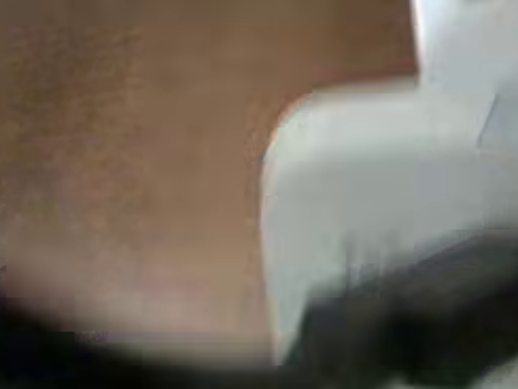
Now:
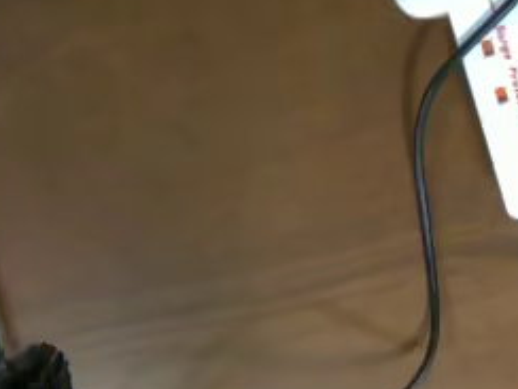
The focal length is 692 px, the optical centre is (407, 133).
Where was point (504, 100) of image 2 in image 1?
out of view
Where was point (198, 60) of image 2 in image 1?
[47, 216]
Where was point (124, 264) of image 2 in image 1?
out of view
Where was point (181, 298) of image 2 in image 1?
out of view
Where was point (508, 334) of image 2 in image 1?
out of view
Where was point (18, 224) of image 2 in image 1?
out of view
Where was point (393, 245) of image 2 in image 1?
out of view
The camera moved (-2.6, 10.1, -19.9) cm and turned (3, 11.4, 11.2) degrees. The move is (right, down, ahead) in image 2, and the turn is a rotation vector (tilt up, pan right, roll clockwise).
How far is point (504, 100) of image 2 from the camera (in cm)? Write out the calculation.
Match in image 1: out of view, so can't triangulate
Estimated depth ≈ 31.5 cm
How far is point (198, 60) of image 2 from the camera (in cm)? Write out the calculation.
Match in image 1: (47, 216)
Lens distortion: small
Corrected for the turn = (47, 216) rotated by (-3, -11.4, -11.2) degrees = (-124, 360)
Shift in x = -124 - 198 = -322 px
Pixels from centre = -124 - 407 = -531 px
Depth = (focal length · move right - pixels from centre · move ahead) / shift = (692 · (-2.6) - (-531) · (-19.9)) / (-322) = (-1799.2 - 10566.9) / (-322) = -12366.1 / (-322) = 38.4 cm
